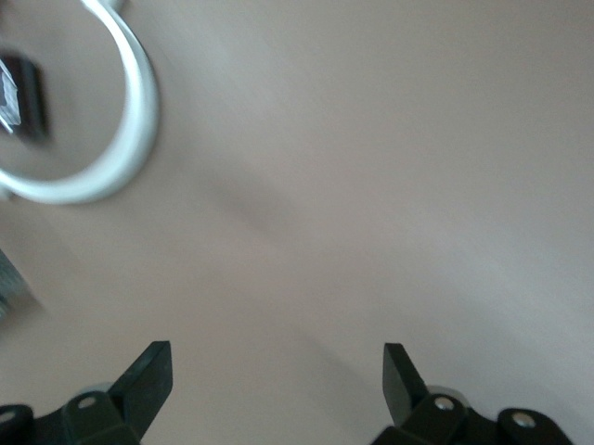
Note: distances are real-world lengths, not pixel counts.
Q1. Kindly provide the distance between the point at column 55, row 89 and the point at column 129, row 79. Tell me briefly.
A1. They're about 0.085 meters apart.

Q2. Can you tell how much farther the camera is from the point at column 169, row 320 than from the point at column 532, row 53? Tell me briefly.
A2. 0.052 meters farther.

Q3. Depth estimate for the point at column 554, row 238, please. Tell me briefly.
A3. I'd estimate 0.274 meters.

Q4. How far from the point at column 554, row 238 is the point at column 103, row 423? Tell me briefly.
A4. Around 0.309 meters.

